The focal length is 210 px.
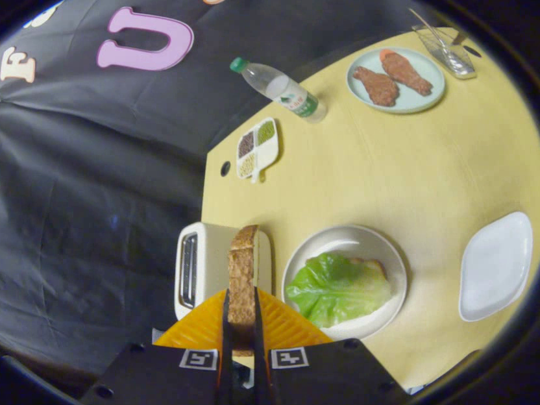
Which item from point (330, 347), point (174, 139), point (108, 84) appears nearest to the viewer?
point (330, 347)

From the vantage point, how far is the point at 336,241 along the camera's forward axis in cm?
32.7

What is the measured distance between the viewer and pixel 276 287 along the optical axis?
0.393 meters

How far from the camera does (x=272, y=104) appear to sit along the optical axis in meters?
0.592

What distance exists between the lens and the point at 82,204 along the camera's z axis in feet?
1.912

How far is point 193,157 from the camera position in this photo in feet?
2.994

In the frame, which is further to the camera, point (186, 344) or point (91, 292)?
point (91, 292)

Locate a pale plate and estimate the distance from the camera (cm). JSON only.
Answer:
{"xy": [398, 80], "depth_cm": 27.9}

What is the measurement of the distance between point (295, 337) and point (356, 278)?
8.74 inches

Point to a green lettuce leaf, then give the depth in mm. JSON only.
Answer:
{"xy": [336, 287], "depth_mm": 284}

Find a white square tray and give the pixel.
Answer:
(496, 265)

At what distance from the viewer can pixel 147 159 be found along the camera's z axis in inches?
30.76

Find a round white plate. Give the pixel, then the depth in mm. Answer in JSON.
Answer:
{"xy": [382, 254], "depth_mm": 263}

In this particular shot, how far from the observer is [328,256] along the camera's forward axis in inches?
12.05

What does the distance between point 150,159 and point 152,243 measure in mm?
405

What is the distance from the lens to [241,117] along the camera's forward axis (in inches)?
29.83

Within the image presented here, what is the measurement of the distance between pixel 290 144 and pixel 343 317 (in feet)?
1.388

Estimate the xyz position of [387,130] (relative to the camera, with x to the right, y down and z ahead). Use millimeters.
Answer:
(211, -146, 317)

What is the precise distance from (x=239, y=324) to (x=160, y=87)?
0.790 m

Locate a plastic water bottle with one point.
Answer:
(282, 90)

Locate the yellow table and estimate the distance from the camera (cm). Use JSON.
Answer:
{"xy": [395, 169], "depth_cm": 29.5}

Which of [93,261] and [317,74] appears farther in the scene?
[93,261]

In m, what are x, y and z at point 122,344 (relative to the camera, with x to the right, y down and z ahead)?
(-0.599, 0.697, 0.532)
